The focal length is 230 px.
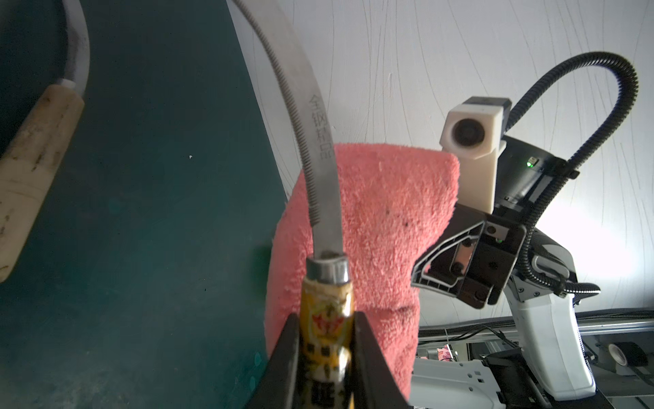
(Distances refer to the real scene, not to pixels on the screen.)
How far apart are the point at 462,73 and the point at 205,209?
1.794 ft

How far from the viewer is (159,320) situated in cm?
21.3

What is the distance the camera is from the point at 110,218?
18.9 centimetres

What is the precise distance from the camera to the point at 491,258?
176 mm

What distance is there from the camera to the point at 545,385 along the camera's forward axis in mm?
265

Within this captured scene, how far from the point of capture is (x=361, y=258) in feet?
0.380

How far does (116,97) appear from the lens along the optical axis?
0.210 meters

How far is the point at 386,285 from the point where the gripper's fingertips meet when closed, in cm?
4.1

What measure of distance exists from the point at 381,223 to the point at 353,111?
459 mm

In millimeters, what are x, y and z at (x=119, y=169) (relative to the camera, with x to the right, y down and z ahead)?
(-182, -25, 202)

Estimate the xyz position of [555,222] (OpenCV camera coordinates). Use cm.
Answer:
(56.6, 5.3, 56.0)

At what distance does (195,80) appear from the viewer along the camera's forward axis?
31.9 cm

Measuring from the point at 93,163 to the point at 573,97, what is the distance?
30.66 inches

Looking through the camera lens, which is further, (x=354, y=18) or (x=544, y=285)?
(x=354, y=18)

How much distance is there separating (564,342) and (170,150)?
483mm

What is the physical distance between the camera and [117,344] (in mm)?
179

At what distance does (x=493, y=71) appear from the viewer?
473mm

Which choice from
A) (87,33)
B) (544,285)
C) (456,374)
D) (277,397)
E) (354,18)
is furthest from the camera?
(354,18)

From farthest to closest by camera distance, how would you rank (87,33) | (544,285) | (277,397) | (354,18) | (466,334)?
(466,334) > (354,18) > (544,285) > (87,33) > (277,397)

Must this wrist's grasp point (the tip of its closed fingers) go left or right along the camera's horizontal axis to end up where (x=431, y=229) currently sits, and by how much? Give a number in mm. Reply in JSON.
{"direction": "right", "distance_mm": 59}

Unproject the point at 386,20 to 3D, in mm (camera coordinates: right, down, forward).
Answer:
(125, -341, 464)

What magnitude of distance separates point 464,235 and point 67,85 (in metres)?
0.307

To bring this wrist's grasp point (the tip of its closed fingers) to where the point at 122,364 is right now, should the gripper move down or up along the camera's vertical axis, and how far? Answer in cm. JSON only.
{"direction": "down", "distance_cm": 7.1}

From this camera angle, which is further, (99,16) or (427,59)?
(427,59)

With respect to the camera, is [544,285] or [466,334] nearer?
[544,285]

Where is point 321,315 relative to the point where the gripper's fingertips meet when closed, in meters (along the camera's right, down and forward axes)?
(-0.001, -0.018, -0.027)

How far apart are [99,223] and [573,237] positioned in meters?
0.884
